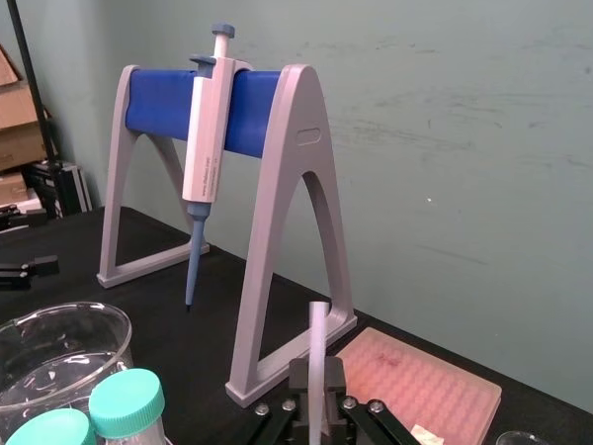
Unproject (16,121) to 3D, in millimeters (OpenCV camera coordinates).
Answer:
(-1075, -389, 1476)

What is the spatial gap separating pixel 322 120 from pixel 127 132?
28.0 centimetres

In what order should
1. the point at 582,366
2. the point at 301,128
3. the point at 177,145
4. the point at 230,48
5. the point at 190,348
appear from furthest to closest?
the point at 177,145
the point at 230,48
the point at 582,366
the point at 190,348
the point at 301,128

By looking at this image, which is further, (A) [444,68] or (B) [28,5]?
(B) [28,5]

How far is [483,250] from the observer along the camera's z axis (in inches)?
24.44

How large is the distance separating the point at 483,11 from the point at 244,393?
1.842 feet

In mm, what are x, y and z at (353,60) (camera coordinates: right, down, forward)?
(98, -278, 674)

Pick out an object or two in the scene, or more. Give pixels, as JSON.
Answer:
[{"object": "rod", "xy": [315, 342]}]

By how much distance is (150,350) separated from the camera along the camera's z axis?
39.8cm

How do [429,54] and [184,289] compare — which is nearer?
[184,289]

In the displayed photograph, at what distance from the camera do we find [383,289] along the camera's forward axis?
2.526ft

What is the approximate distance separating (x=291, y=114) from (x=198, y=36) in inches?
29.65

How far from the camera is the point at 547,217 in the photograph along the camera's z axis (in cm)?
54.9

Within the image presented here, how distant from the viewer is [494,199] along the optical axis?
58.8 centimetres

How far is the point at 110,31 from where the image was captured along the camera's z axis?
1150 mm

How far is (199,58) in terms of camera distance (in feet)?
0.994

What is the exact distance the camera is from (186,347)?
0.403 m

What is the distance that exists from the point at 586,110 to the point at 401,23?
28.5 cm
